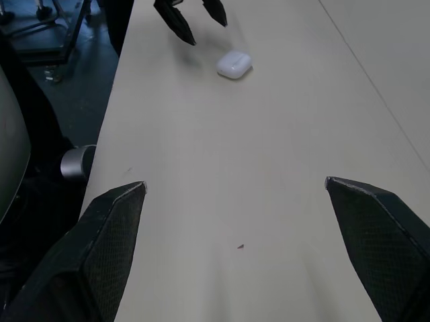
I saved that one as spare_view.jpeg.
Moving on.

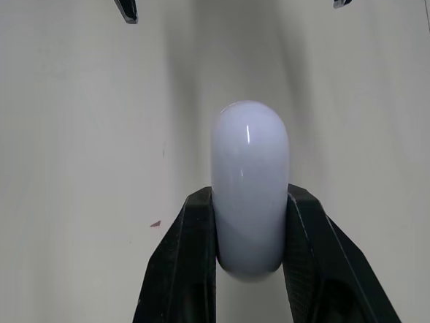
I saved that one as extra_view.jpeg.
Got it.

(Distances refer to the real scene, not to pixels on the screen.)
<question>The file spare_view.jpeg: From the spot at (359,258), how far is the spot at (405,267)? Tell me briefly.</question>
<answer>Best guess: 2.0 cm.</answer>
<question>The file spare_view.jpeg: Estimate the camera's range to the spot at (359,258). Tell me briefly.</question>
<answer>I'd estimate 8.1 cm.</answer>
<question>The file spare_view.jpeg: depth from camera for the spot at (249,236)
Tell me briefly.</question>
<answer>Around 24.3 cm.</answer>
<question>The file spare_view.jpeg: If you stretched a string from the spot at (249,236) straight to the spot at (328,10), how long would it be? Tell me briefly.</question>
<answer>Looks like 46.7 cm.</answer>
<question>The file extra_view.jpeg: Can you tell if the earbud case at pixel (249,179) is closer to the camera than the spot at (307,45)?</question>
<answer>Yes</answer>
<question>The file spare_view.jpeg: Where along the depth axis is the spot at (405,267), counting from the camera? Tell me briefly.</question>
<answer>6.1 cm.</answer>
